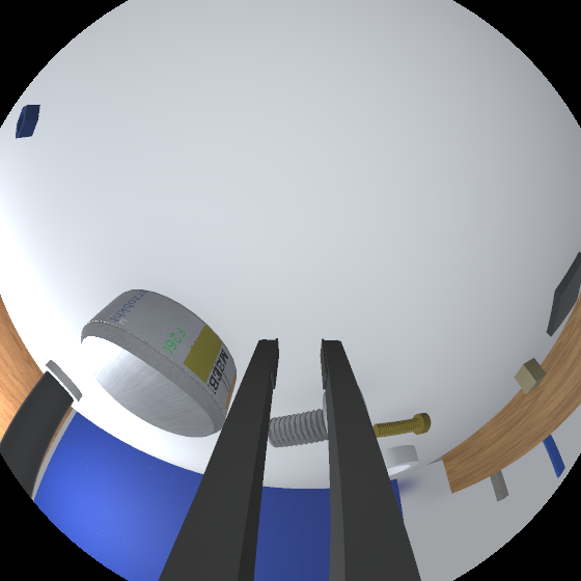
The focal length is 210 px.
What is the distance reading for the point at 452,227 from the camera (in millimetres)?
63

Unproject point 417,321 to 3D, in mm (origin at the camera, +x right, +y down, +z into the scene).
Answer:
(60, 14, 84)

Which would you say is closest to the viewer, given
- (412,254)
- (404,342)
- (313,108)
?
(313,108)

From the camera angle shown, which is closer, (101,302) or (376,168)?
(376,168)

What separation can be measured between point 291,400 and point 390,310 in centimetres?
8.1

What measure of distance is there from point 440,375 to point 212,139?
17.4 cm

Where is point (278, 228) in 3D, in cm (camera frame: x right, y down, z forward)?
(-0.4, -2.1, 6.8)

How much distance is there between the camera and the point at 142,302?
70 millimetres

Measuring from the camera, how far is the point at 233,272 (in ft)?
0.25

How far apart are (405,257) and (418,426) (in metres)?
0.14

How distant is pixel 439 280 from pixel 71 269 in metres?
0.21

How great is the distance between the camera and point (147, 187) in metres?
0.06

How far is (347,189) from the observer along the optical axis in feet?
0.20

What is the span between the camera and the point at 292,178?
60mm

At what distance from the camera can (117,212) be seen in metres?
0.07

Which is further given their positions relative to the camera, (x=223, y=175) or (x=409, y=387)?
(x=409, y=387)

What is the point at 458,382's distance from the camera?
111 millimetres
